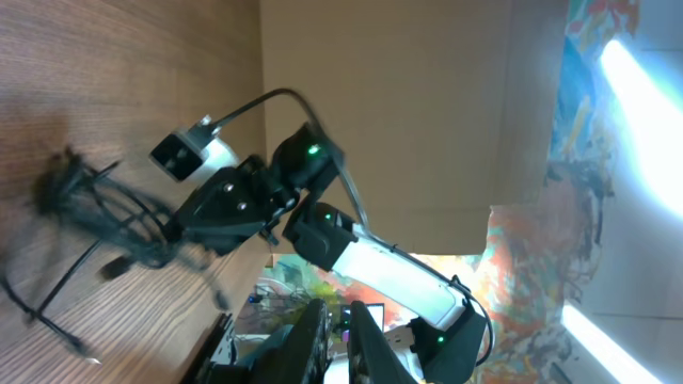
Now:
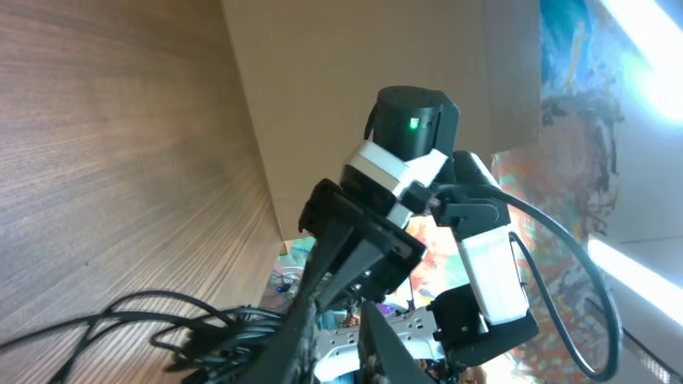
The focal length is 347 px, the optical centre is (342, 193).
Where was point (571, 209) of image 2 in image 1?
[551, 272]
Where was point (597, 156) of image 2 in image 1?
[583, 224]
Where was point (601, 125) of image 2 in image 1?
[591, 195]
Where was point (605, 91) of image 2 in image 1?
[600, 164]
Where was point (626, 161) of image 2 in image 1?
[611, 235]
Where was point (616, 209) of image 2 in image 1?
[594, 279]
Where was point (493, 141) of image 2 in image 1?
[492, 193]
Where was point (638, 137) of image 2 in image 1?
[625, 213]
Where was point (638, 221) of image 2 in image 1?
[614, 295]
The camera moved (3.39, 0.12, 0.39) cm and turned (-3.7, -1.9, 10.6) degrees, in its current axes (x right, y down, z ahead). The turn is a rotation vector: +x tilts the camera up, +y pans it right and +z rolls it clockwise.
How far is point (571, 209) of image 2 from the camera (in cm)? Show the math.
In image 1: (551, 272)
Lens distortion: small
With the camera's turn undone = (551, 272) rotated by (3.7, 1.9, -10.6) degrees = (574, 209)
Disparity in x = 574 − 571 = 3 px, too small to triangulate
Depth by eye ≈ 261.8 cm
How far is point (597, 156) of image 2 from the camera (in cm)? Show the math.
In image 1: (583, 224)
Lens distortion: small
With the camera's turn undone = (583, 224) rotated by (3.7, 1.9, -10.6) degrees = (600, 155)
Disparity in x = 600 − 597 = 3 px, too small to triangulate
Depth by eye ≈ 247.2 cm
